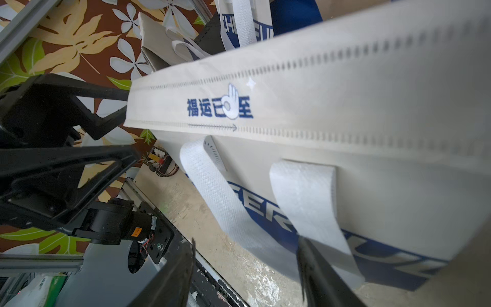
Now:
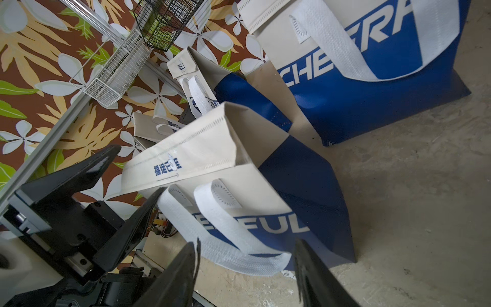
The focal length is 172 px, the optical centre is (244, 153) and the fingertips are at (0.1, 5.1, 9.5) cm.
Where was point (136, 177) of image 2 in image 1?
[152, 108]
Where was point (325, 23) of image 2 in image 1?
out of view
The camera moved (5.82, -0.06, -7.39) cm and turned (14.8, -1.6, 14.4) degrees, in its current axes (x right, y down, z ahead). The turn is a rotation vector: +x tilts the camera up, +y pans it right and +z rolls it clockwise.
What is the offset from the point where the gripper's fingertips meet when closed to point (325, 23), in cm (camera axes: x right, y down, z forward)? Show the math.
Match in image 1: out of view, so can't triangulate
Depth ≈ 17.4 cm
Right of the camera ≈ 8.2 cm
Down from the camera ≈ -12.2 cm
From the fingertips = (right, down, depth) - fingertips = (8.2, -12.2, 17.4) - (0.1, 5.1, 9.5) = (8.1, -17.3, 7.9) cm
Would closing now pinch that exact spot? no
